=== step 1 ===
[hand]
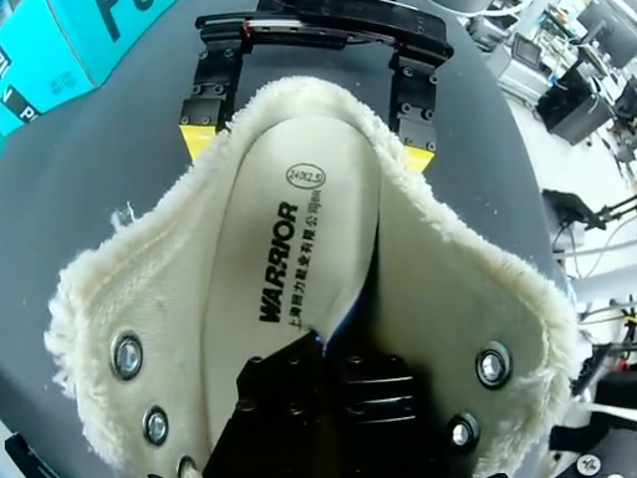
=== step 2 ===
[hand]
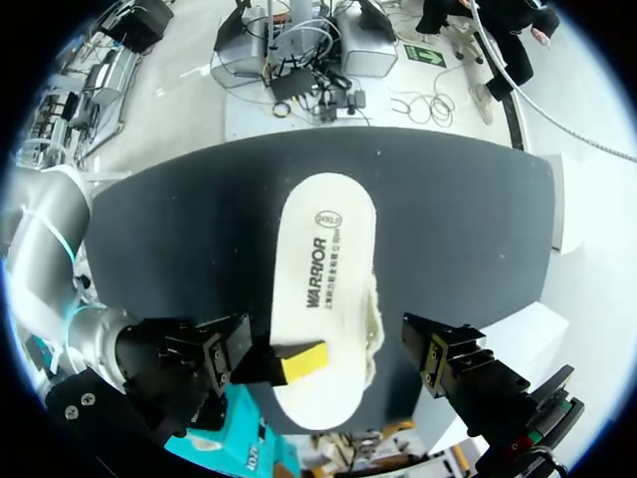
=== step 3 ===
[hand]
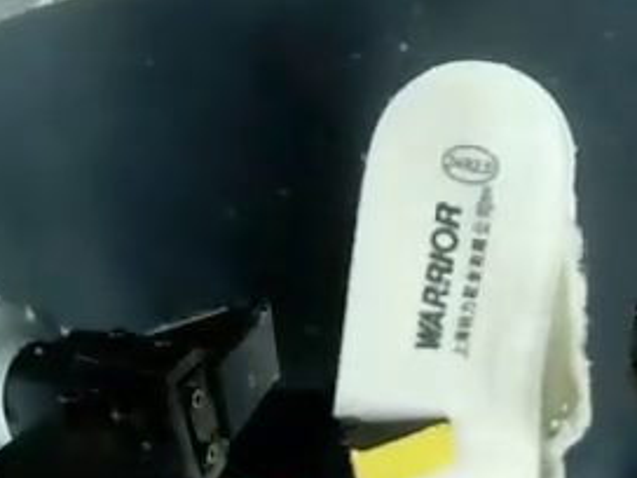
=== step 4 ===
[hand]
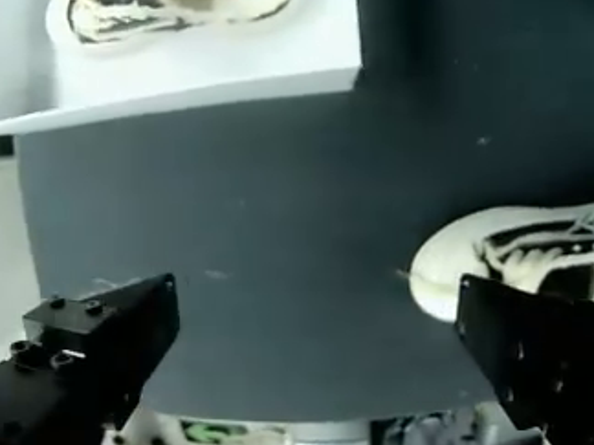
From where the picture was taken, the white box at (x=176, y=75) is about 34.1 cm away.
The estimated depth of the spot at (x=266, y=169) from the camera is 35.5 cm.
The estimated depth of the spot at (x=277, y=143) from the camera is 34.8 cm.
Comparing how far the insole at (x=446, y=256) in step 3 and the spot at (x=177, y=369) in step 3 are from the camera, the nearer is the spot at (x=177, y=369) in step 3.
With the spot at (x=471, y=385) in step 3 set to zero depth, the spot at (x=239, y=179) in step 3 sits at 15.9 cm.
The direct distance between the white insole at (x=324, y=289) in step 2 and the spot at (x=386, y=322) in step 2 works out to 21.3 cm.
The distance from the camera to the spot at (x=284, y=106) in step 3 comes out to 29.4 cm.
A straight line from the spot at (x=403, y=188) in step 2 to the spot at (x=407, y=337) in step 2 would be 21.6 cm long.
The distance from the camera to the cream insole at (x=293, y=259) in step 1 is 10.6 cm.
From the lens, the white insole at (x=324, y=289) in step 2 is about 14.5 cm away.
